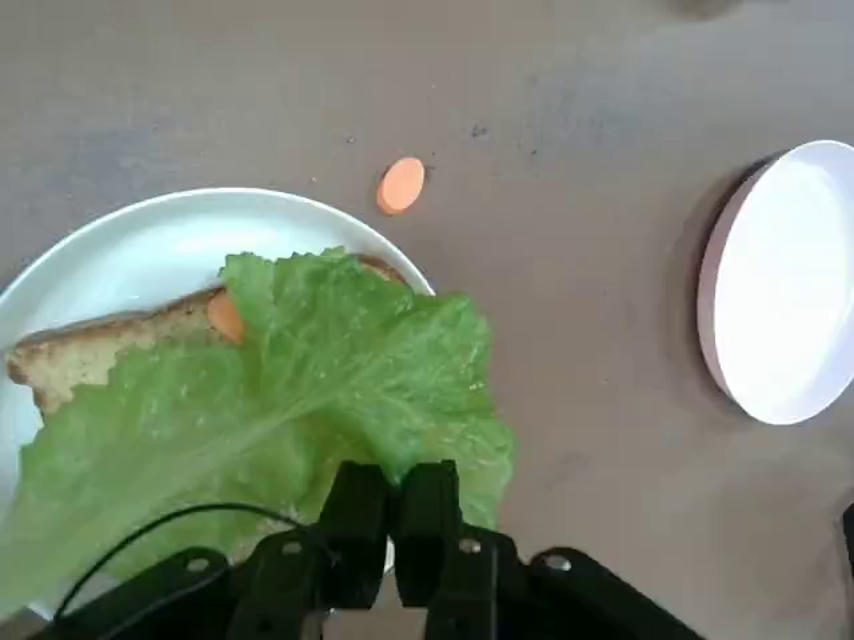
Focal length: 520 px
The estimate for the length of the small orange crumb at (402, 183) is three centimetres.
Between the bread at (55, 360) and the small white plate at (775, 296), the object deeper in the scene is the small white plate.
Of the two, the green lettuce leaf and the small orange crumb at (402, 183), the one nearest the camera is the green lettuce leaf.
